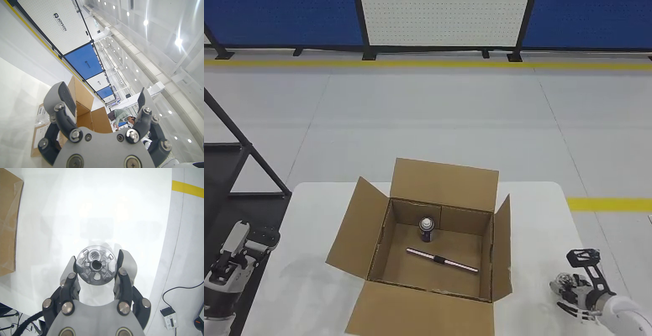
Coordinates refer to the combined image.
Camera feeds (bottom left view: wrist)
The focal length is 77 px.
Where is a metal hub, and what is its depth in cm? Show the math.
Pixel: (96, 270)
Endpoints: (76, 265), (116, 265)
Size in pixels = 116 - 76 = 40 px
True size ≈ 5.3 cm
Depth = focal length · true size / size in pixels = 77 · 5.3 / 40 = 10.2 cm
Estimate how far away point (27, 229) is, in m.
0.174
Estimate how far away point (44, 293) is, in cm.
20.0
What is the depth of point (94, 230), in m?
0.156
